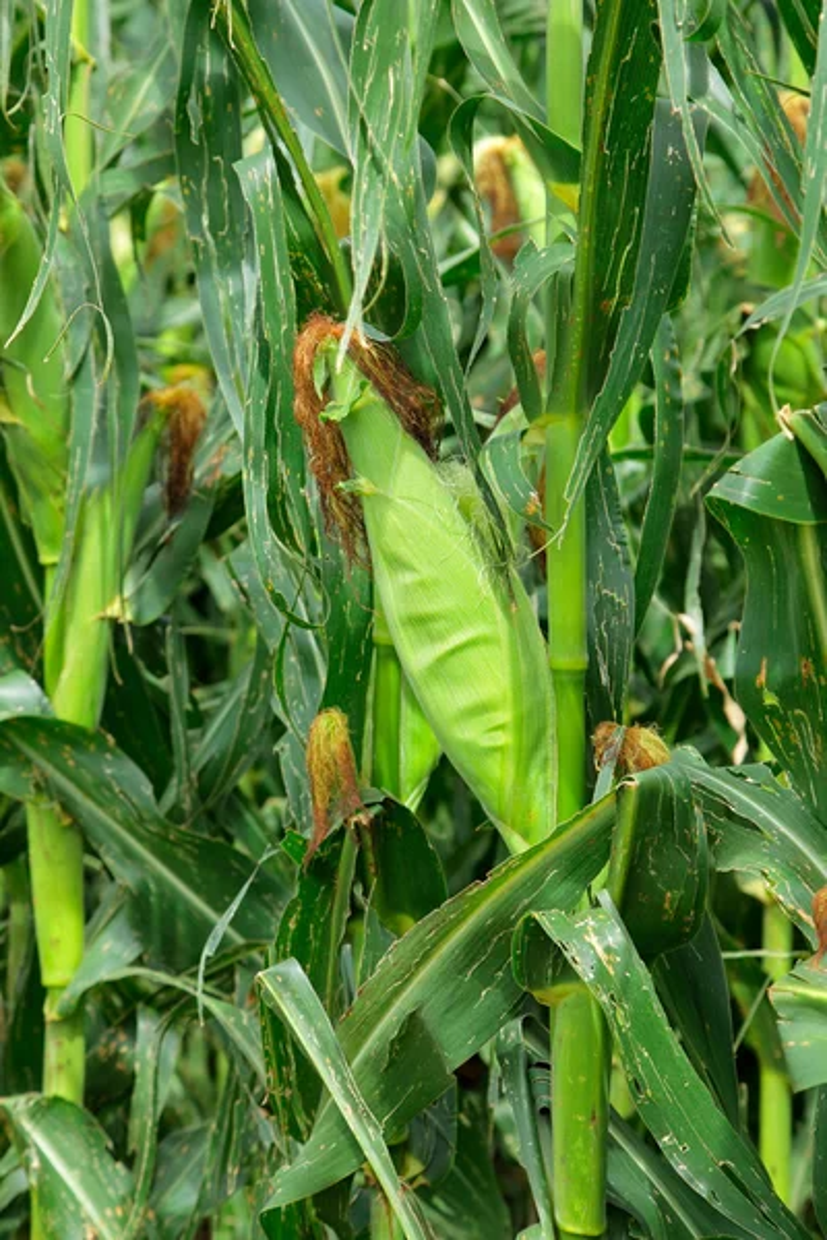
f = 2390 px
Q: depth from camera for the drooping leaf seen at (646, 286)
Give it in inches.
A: 42.2 in
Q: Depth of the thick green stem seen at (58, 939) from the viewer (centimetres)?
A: 141.5 cm
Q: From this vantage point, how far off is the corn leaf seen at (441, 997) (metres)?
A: 1.100 m
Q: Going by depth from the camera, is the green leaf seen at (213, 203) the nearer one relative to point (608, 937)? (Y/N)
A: N
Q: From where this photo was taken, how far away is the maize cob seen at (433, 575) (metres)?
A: 1.086 m
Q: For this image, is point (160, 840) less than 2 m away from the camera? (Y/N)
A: Y
